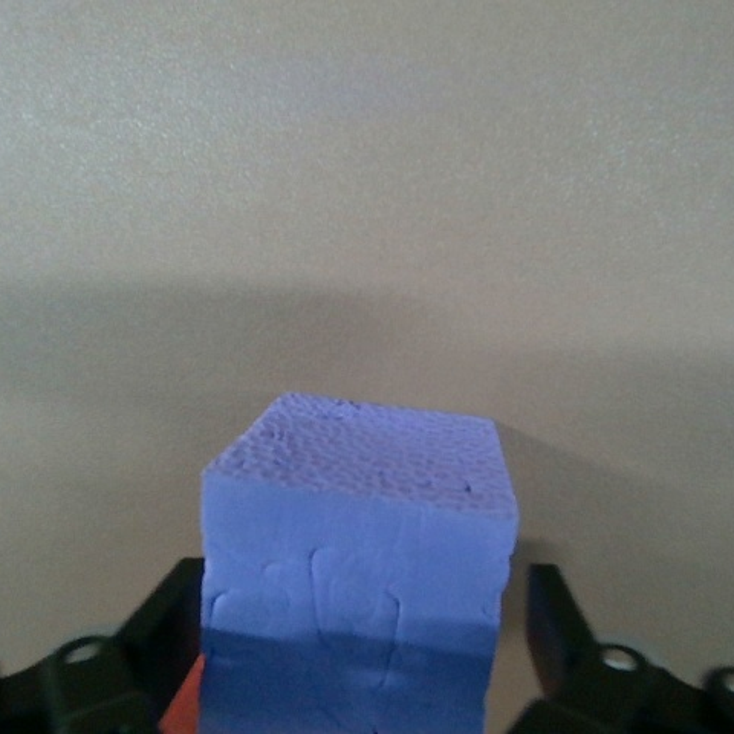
<question>For the tool to point directly at the purple block, does it move up or down in the camera picture?</question>
<answer>up</answer>
